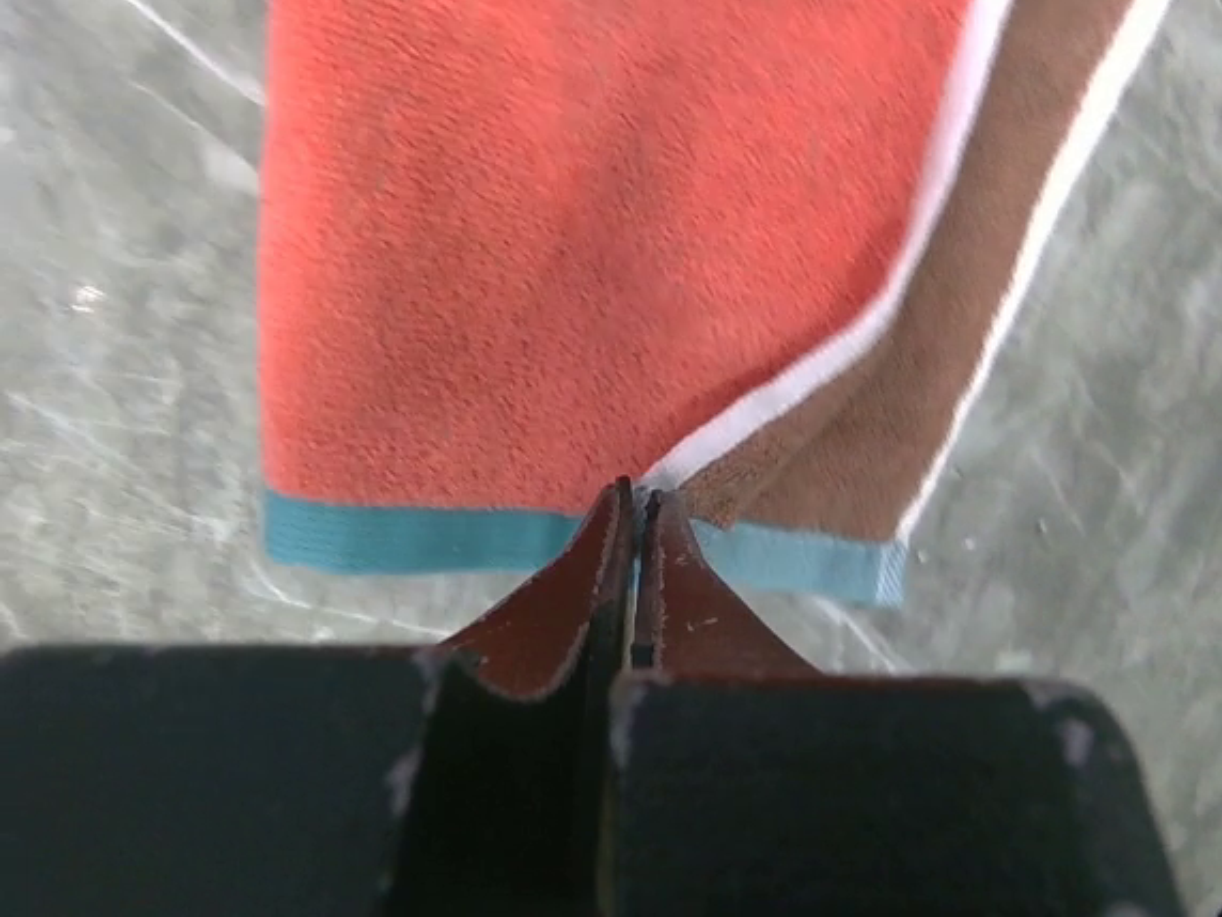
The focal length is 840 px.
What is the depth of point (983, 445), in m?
0.172
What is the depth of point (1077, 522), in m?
0.181
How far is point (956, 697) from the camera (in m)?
0.033
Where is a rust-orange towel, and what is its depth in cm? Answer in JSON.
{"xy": [614, 148], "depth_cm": 13.9}
